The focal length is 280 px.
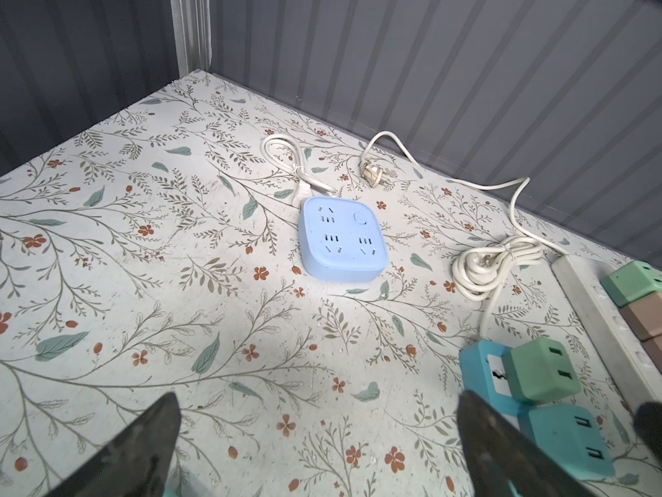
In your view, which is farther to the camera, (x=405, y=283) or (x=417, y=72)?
(x=417, y=72)

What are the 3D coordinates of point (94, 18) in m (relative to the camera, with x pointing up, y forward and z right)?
(0.277, 0.345, -0.306)

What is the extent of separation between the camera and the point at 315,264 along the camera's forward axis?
288 mm

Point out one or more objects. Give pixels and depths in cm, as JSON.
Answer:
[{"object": "strip", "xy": [479, 361], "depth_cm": 27.7}]

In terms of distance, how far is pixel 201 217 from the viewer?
1.037 feet

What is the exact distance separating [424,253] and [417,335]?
0.118 m

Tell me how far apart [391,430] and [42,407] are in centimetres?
26.3

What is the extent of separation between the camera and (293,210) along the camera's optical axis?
1.199 feet

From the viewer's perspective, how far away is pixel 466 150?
52.8 cm

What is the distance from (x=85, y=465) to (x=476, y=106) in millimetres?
578

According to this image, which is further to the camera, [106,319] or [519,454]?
[106,319]

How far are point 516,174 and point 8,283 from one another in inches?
27.77

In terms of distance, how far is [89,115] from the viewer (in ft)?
1.259

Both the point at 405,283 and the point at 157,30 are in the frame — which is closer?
the point at 405,283

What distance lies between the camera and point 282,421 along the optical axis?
0.223m

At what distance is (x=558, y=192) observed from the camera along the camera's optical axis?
0.533m

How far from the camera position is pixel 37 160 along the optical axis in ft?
0.975

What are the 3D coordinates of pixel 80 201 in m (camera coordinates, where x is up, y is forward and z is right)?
(0.047, 0.284, -0.268)
